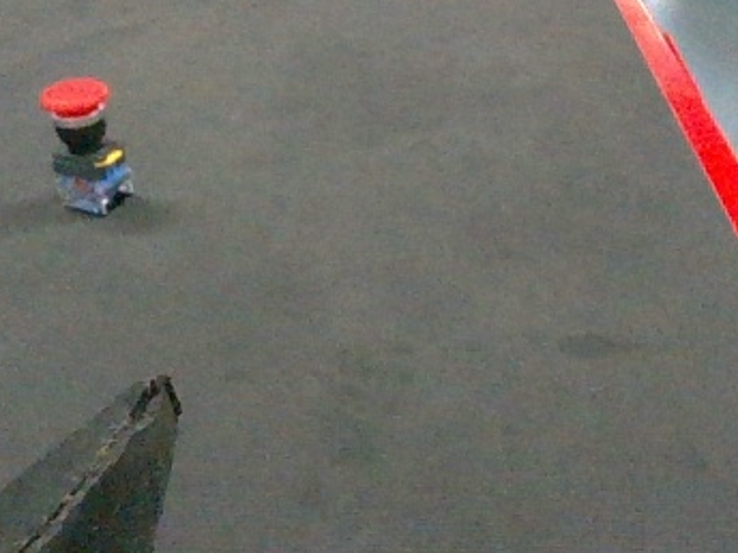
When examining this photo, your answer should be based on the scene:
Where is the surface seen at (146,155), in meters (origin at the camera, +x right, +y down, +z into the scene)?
(-0.157, -0.087, 0.619)

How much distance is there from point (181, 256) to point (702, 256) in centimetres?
30.7

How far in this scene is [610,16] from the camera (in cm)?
85.4

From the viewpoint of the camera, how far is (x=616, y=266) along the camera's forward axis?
1.615 feet

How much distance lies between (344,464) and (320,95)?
15.74 inches

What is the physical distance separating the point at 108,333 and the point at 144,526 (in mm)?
380

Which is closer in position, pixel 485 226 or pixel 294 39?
pixel 485 226

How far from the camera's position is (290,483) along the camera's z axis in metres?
0.374

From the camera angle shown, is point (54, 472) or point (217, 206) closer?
point (54, 472)

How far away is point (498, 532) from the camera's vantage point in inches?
13.74

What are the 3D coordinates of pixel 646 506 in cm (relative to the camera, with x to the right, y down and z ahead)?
(11.4, 9.5, 35.4)

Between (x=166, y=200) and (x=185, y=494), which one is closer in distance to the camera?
(x=185, y=494)

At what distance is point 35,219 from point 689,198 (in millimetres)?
419

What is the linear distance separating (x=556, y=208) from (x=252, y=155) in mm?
220

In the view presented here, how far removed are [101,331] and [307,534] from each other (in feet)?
0.566

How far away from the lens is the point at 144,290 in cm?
48.6

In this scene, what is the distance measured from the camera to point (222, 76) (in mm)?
745

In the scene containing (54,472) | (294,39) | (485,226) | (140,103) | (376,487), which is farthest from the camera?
(294,39)

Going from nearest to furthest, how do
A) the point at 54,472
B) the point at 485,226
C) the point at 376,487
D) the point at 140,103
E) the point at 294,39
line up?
the point at 54,472 < the point at 376,487 < the point at 485,226 < the point at 140,103 < the point at 294,39

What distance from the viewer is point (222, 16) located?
867 millimetres

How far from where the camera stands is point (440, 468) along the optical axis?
1.235ft

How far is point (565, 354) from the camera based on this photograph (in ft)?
1.415

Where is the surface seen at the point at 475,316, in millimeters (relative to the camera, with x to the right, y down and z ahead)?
(56, 21, 458)
